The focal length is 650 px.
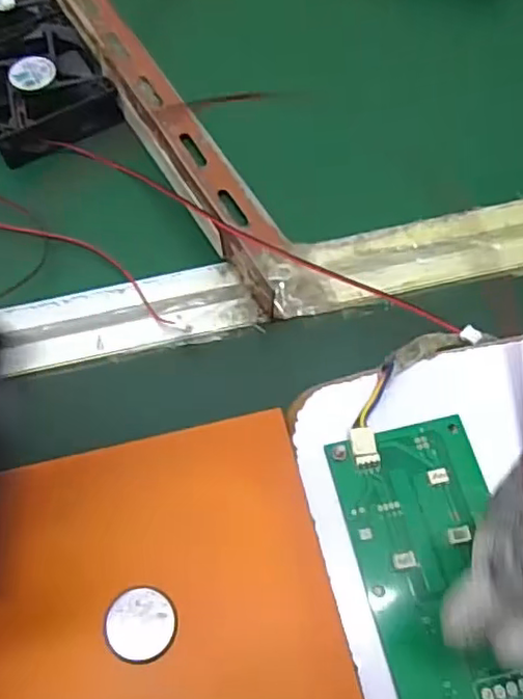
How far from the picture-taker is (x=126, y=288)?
36.2cm

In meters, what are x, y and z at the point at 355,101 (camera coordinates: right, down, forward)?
(0.079, -0.209, 0.569)

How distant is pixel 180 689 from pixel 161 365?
0.159 m

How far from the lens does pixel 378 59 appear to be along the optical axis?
55.8 centimetres

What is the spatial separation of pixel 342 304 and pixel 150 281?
0.352 feet

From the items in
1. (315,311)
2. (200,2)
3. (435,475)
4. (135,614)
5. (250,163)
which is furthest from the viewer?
(250,163)

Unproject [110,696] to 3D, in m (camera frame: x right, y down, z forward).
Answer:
(-0.060, 0.137, 0.246)

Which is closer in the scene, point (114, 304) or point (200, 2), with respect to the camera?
point (114, 304)

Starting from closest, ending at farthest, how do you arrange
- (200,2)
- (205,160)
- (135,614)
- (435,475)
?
(135,614) → (435,475) → (205,160) → (200,2)

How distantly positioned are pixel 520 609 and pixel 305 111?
464 mm

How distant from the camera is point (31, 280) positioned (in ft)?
1.244

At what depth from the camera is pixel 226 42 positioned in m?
0.524

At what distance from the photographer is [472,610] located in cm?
20.4

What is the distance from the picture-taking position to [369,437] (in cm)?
29.5

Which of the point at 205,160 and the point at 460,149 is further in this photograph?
the point at 460,149

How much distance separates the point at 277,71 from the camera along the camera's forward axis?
0.547 metres

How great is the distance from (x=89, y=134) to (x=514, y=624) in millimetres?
368

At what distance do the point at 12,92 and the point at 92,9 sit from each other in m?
0.107

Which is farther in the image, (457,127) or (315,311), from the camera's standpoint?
(457,127)

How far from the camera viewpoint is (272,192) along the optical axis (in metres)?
0.579

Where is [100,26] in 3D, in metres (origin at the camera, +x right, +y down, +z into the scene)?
(-0.111, -0.221, 0.460)

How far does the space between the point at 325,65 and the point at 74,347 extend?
34.8cm

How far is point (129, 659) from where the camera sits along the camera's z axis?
25.1cm
